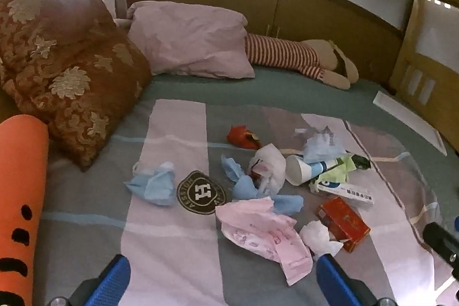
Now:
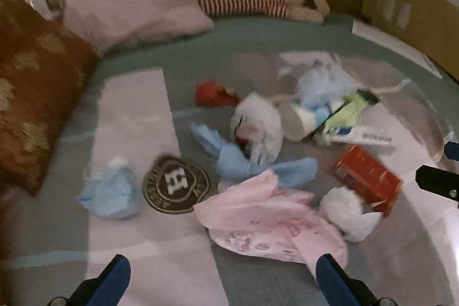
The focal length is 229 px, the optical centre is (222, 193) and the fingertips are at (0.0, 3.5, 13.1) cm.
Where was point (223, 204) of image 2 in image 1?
[235, 207]
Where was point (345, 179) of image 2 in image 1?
[324, 219]
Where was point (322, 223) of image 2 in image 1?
[297, 237]
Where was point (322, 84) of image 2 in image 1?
[323, 147]
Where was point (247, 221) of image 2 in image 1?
[248, 223]
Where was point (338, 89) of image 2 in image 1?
[335, 153]
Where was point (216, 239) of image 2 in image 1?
[224, 231]
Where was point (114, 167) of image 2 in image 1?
[164, 169]
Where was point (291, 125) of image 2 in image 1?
[292, 172]
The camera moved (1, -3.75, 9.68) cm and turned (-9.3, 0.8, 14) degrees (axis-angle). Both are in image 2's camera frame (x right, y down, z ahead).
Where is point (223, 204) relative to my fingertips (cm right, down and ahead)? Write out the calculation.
Match in image 1: (235, 207)
Lens distortion: small
Corrected for the turn = (235, 207) rotated by (9.3, -0.8, -14) degrees = (230, 167)
Shift in y = 167 − 204 = -37 px
Pixels from centre = 167 − 193 = -26 px
Depth = (focal length × move down − pixels from centre × move ahead) / shift = (229 × (-3.75) − (-26) × 9.68) / (-37) = (-858.75 − (-251.68)) / (-37) = -607.07 / (-37) = 16.4 cm
Right of the camera = (x − centre x) × depth / focal length = (223 − 222) × 16.4 / 229 = 0.1 cm
Down from the camera = (y − centre y) × depth / focal length = (204 − 193) × 16.4 / 229 = 0.8 cm
Offset = (right, down, depth) − fingertips = (0.1, 0.8, 16.4) − (0.0, 3.5, 13.1) = (0.1, -2.7, 3.3) cm
Between the fingers? no
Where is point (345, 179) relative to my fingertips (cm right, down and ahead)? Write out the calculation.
Match in image 1: (324, 219)
Lens distortion: too large to triangulate
Depth ≈ 24.7 cm
Right of the camera ≈ 14.9 cm
Down from the camera ≈ -1.6 cm
Offset = (right, down, depth) − fingertips = (14.9, -1.6, 24.7) − (0.0, 3.5, 13.1) = (14.9, -5.1, 11.6) cm
Between the fingers? no
